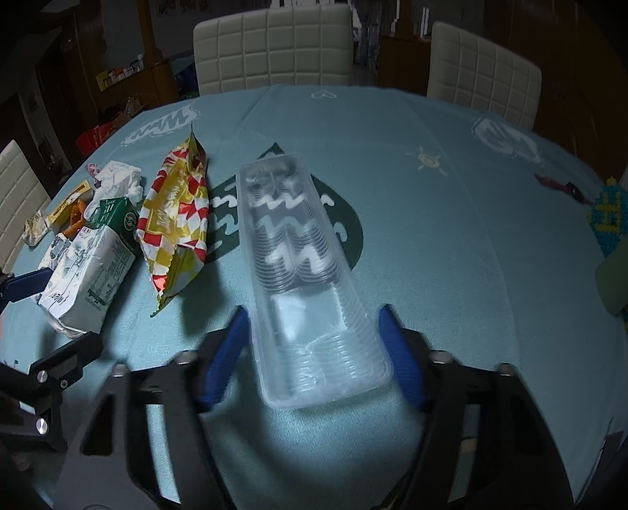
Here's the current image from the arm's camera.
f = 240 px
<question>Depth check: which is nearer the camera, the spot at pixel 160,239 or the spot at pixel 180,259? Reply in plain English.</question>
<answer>In this photo, of the spot at pixel 160,239 and the spot at pixel 180,259, the one closer to the camera is the spot at pixel 180,259.</answer>
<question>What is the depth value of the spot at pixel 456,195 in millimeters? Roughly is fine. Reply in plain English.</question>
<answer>The spot at pixel 456,195 appears at a camera distance of 186 millimetres.</answer>
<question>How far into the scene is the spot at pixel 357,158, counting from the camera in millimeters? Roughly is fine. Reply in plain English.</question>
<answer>The camera sees the spot at pixel 357,158 at a depth of 216 millimetres.</answer>
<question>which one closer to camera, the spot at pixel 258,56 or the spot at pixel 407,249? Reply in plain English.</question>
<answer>Out of the spot at pixel 258,56 and the spot at pixel 407,249, closest to the camera is the spot at pixel 407,249.</answer>
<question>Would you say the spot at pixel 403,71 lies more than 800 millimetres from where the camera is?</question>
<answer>Yes</answer>
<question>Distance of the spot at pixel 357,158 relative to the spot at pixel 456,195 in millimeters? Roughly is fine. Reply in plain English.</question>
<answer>Between the spot at pixel 456,195 and the spot at pixel 357,158, the distance is 98 millimetres.</answer>
